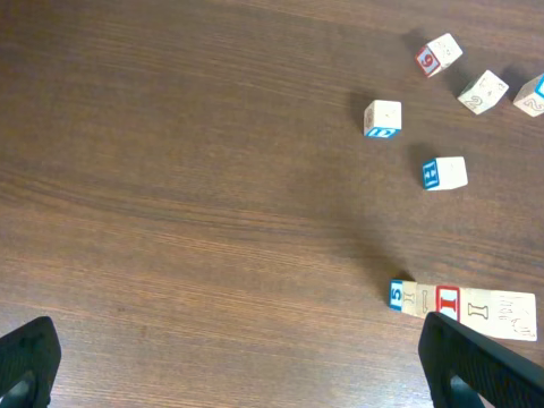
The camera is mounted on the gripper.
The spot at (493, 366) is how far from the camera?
The camera is 7.3 cm from the spot at (493, 366).
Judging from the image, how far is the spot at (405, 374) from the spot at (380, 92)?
My estimate is 31.1 cm.
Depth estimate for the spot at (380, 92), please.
The spot at (380, 92) sits about 43.9 cm away.
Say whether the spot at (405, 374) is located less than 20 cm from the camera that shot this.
No
